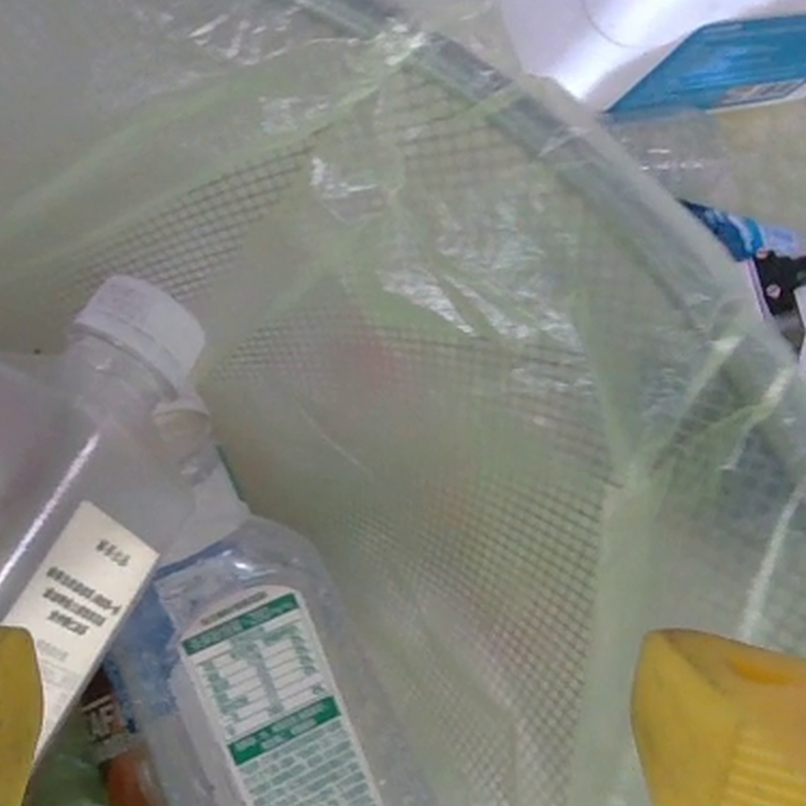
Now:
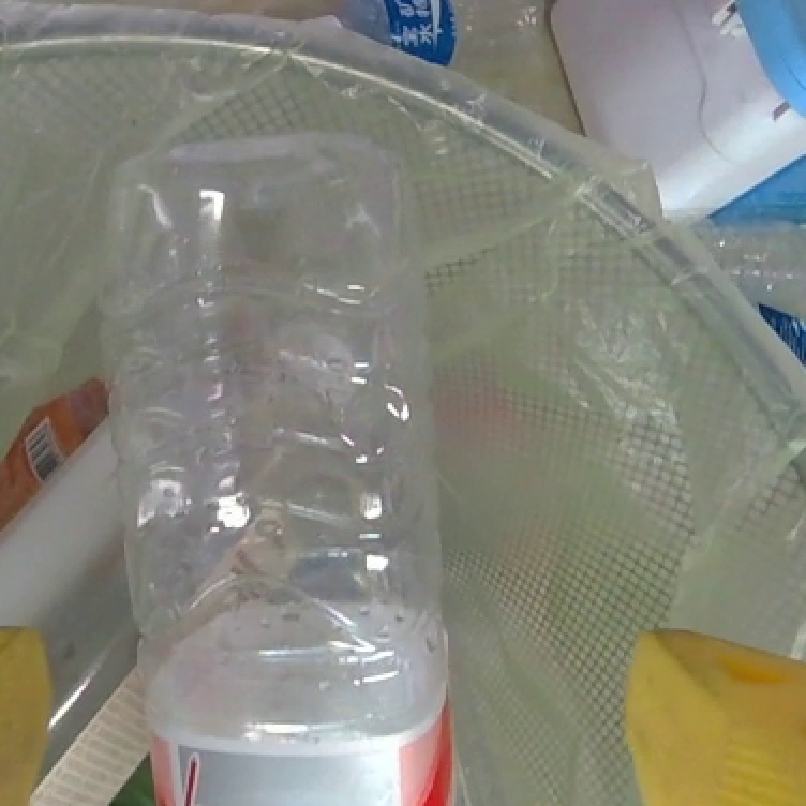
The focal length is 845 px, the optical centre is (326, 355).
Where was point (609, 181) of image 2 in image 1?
[445, 29]
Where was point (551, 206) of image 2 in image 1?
[375, 73]
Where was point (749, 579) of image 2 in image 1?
[686, 521]
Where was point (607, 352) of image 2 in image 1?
[480, 260]
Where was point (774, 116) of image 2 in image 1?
out of view
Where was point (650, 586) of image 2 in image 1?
[571, 541]
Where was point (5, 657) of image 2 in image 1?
on the gripper
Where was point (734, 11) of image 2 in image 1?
out of view
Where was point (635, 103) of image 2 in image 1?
out of view
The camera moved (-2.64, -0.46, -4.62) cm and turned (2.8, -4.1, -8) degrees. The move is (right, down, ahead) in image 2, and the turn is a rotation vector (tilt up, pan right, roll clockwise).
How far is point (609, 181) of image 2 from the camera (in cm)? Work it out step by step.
Match in image 1: (445, 29)
Lens distortion: small
Corrected for the turn = (445, 29) rotated by (-2.8, 4.1, 8) degrees = (546, 95)
Disparity in y = 95 - 181 = -86 px
Pixels from centre = 95 - 355 = -260 px
Depth = (focal length · move down - pixels from centre · move ahead) / disparity = (845 · (-0.46) - (-260) · (-4.62)) / (-86) = (-388.7 - 1201.2) / (-86) = -1589.9 / (-86) = 18.5 cm
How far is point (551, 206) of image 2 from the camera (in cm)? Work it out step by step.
Match in image 1: (375, 73)
Lens distortion: small
Corrected for the turn = (375, 73) rotated by (-2.8, 4.1, 8) degrees = (470, 130)
Disparity in x = 470 - 551 = -81 px
Pixels from centre = 470 - 326 = 144 px
Depth = (focal length · move right - pixels from centre · move ahead) / disparity = (845 · (-2.64) - 144 · (-4.62)) / (-81) = (-2230.8 - (-665.28)) / (-81) = -1565.52 / (-81) = 19.3 cm
